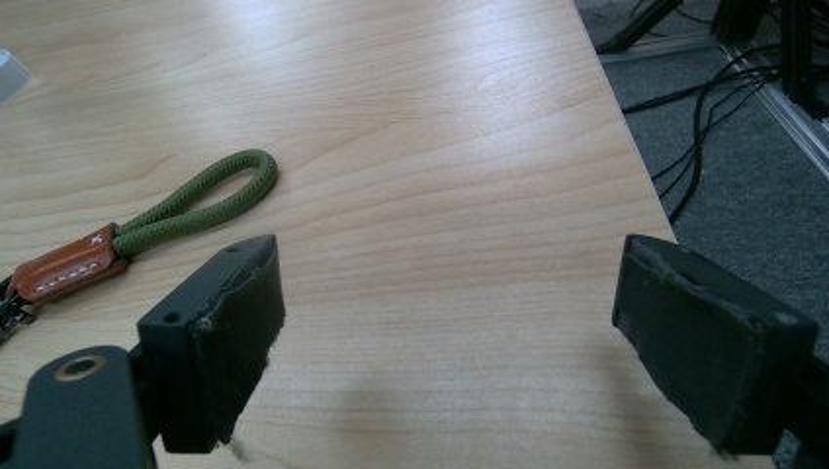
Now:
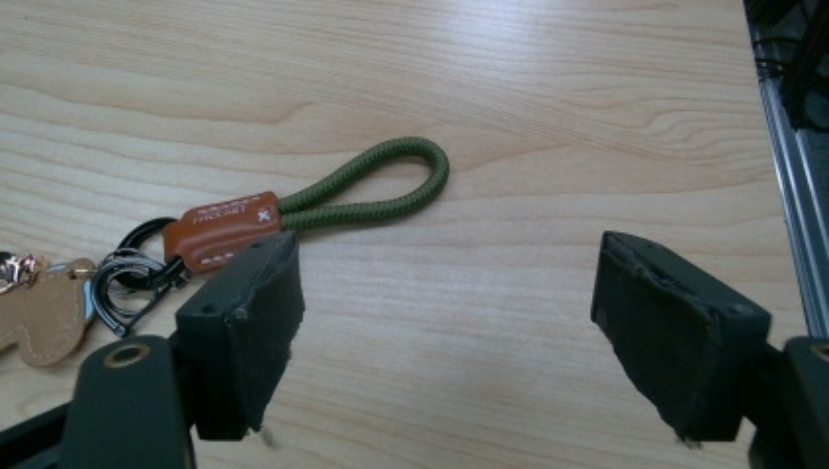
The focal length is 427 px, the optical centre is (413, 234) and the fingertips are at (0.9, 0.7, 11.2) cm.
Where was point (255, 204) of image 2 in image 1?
[95, 233]
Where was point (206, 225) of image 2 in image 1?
[47, 259]
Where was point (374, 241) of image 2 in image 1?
[207, 244]
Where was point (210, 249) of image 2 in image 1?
[45, 277]
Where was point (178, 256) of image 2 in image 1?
[16, 291]
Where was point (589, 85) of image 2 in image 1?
[417, 74]
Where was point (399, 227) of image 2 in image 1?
[230, 228]
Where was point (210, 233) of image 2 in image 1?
[47, 264]
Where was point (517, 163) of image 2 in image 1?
[346, 149]
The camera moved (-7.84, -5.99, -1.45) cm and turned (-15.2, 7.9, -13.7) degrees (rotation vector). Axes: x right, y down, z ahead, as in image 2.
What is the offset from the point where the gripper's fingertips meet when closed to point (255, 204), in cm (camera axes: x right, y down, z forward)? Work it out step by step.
Match in image 1: (95, 233)
Lens distortion: small
With the camera's turn undone = (95, 233) rotated by (15.2, -7.9, 13.7) degrees = (-8, 9)
Shift in x = -8 - 255 = -263 px
Pixels from centre = -8 - 413 = -421 px
Depth = (focal length * move right - pixels from centre * move ahead) / shift = (427 * (-7.84) - (-421) * (-1.45)) / (-263) = (-3347.68 - 610.45) / (-263) = -3958.13 / (-263) = 15.0 cm
Right of the camera = (x - centre x) * depth / focal length = (255 - 413) * 15.0 / 427 = -5.6 cm
Down from the camera = (y - centre y) * depth / focal length = (204 - 234) * 15.0 / 427 = -1.1 cm
Offset = (right, down, depth) - fingertips = (-5.6, -1.1, 15.0) - (0.9, 0.7, 11.2) = (-6.5, -1.8, 3.8) cm
If I closed now, would that point be between the fingertips? no
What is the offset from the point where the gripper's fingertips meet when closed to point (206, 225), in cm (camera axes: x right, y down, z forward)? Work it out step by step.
Match in image 1: (47, 259)
Lens distortion: small
With the camera's turn undone = (47, 259) rotated by (15.2, -7.9, 13.7) degrees = (-73, 25)
Shift in x = -73 - 206 = -279 px
Pixels from centre = -73 - 413 = -486 px
Depth = (focal length * move right - pixels from centre * move ahead) / shift = (427 * (-7.84) - (-486) * (-1.45)) / (-279) = (-3347.68 - 704.7) / (-279) = -4052.38 / (-279) = 14.5 cm
Right of the camera = (x - centre x) * depth / focal length = (206 - 413) * 14.5 / 427 = -7.0 cm
Down from the camera = (y - centre y) * depth / focal length = (225 - 234) * 14.5 / 427 = -0.3 cm
Offset = (right, down, depth) - fingertips = (-7.0, -0.3, 14.5) - (0.9, 0.7, 11.2) = (-7.9, -1.0, 3.3) cm
If I closed now, would that point be between the fingertips? no
